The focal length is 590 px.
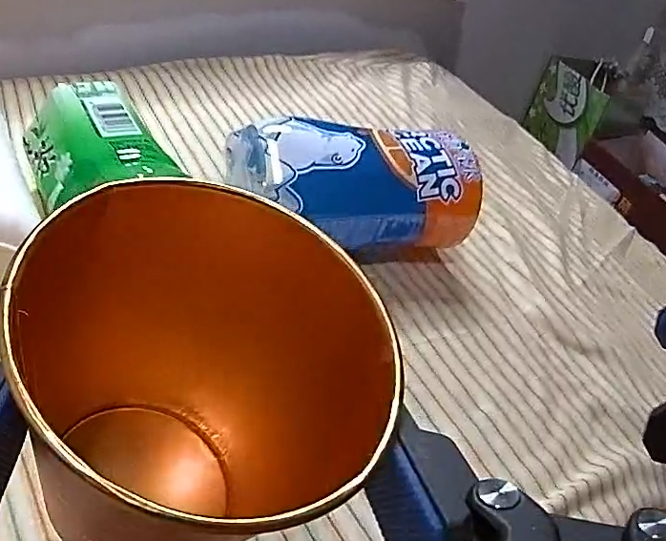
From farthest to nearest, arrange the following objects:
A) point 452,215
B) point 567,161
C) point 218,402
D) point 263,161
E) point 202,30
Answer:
point 567,161 → point 202,30 → point 452,215 → point 263,161 → point 218,402

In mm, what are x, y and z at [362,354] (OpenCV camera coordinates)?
(6, 16, 116)

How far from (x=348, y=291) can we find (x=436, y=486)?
0.155 ft

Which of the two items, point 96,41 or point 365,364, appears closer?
point 365,364

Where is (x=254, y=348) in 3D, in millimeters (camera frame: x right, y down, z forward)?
(-18, 19, 138)

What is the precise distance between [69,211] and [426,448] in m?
0.077

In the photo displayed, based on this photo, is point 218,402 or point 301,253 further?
point 218,402

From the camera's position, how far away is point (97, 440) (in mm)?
141

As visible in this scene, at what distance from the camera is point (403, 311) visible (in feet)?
0.948

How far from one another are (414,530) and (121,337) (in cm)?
8.3

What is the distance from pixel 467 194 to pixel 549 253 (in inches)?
4.16

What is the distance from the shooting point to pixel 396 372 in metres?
0.104

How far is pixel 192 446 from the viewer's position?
153 millimetres

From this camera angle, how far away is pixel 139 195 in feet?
0.369

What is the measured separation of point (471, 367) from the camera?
0.277 metres

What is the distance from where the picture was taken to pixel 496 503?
3.17 inches

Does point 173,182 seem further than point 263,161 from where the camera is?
No

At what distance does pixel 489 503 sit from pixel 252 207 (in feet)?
0.248

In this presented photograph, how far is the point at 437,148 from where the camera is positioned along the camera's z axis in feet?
0.963

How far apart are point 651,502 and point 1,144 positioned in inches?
13.35

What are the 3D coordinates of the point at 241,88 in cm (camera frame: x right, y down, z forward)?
(-6.4, -13.3, 41.3)

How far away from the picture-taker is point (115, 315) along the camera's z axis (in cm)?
12.7

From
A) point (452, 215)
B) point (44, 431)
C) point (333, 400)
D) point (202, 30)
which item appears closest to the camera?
point (44, 431)
